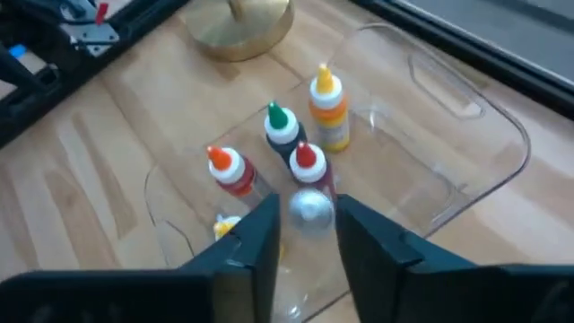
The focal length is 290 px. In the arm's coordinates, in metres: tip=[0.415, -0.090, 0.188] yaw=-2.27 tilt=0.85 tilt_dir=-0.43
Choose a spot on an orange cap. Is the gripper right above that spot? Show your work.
Orange cap: pixel (220, 157)
Going straight down, the gripper lands at: (354, 266)
Error right in the image ~ -0.088 m
Error up in the image ~ 0.070 m
Image right, in the arm's axes = (cos(yaw), sin(yaw)) = (cos(-2.27), sin(-2.27)) = (-0.644, -0.765)
Image up, in the arm's axes = (-sin(yaw), cos(yaw)) = (0.765, -0.644)
Move = error right * image right + error up * image up = -0.088 * (-0.644, -0.765) + 0.070 * (0.765, -0.644) = (0.110, 0.022) m
Goal = tip + move = (0.415, -0.090) + (0.110, 0.022) = (0.525, -0.068) m
Distance to move = sqrt(0.110**2 + 0.022**2) = 0.112 m
Lined up (within 0.02 m)? 0.112 >= 0.02, so no
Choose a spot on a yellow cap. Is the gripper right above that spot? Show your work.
Yellow cap: pixel (326, 85)
Going straight down, the gripper lands at: (354, 266)
Error right in the image ~ -0.004 m
Error up in the image ~ 0.132 m
Image right, in the arm's axes = (cos(yaw), sin(yaw)) = (cos(-2.27), sin(-2.27)) = (-0.644, -0.765)
Image up, in the arm's axes = (-sin(yaw), cos(yaw)) = (0.765, -0.644)
Move = error right * image right + error up * image up = -0.004 * (-0.644, -0.765) + 0.132 * (0.765, -0.644) = (0.104, -0.082) m
Goal = tip + move = (0.415, -0.090) + (0.104, -0.082) = (0.519, -0.172) m
Distance to move = sqrt(0.104**2 + (-0.082)**2) = 0.132 m
Lined up (within 0.02 m)? 0.132 >= 0.02, so no
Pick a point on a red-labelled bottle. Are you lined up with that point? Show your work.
Red-labelled bottle: pixel (238, 178)
Going straight down, the gripper lands at: (354, 266)
Error right in the image ~ -0.081 m
Error up in the image ~ 0.061 m
Image right, in the arm's axes = (cos(yaw), sin(yaw)) = (cos(-2.27), sin(-2.27)) = (-0.644, -0.765)
Image up, in the arm's axes = (-sin(yaw), cos(yaw)) = (0.765, -0.644)
Move = error right * image right + error up * image up = -0.081 * (-0.644, -0.765) + 0.061 * (0.765, -0.644) = (0.099, 0.023) m
Goal = tip + move = (0.415, -0.090) + (0.099, 0.023) = (0.514, -0.067) m
Distance to move = sqrt(0.099**2 + 0.023**2) = 0.102 m
Lined up (within 0.02 m)? 0.102 >= 0.02, so no
